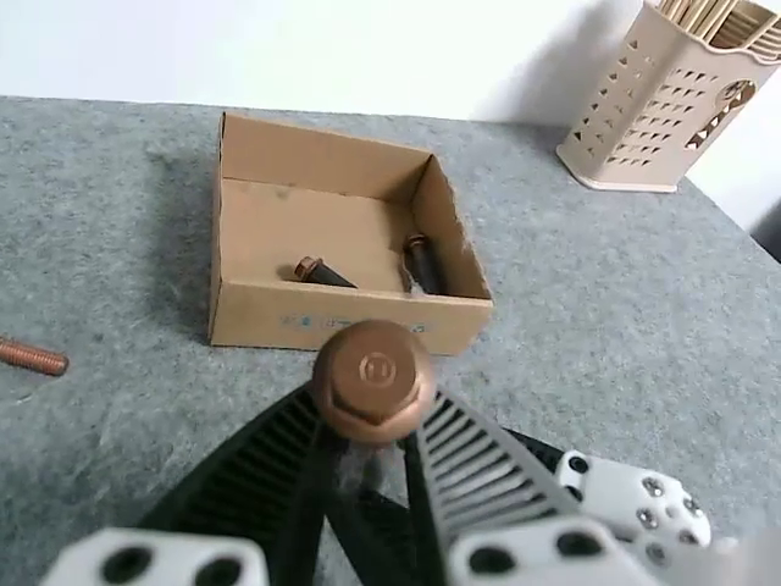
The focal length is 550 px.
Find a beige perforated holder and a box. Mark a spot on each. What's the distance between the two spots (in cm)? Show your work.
Beige perforated holder: at (660, 98), depth ≈ 49.9 cm
Box: at (244, 305), depth ≈ 27.7 cm
Difference in the image plane ≈ 36.6 cm
Depth difference = 49.9 - 27.7 = 22.2 cm
Total distance = √(difference in the image plane² + depth difference²) = √(36.6² + 22.2²) = 42.8 cm
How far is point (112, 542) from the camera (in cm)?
7.7
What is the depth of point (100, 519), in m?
0.227
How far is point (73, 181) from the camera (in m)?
0.347
